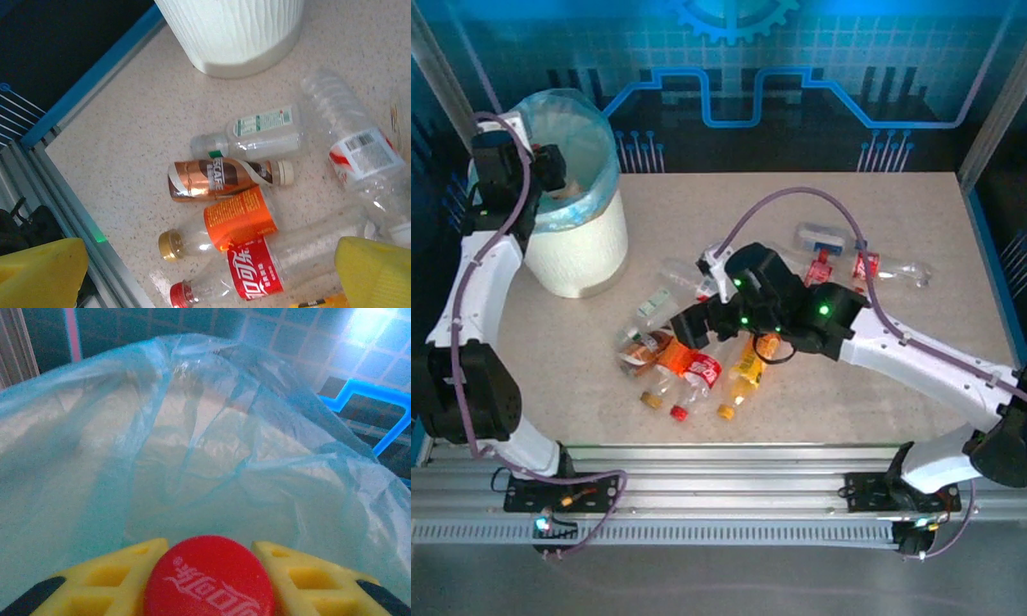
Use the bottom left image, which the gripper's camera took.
How far would my fingertips travel in a straight line to get to the red-capped bottle at pixel x=209, y=583? Reply in plain English.
The Euclidean distance from the gripper fingertips to the red-capped bottle at pixel x=209, y=583 is 3.2 cm.

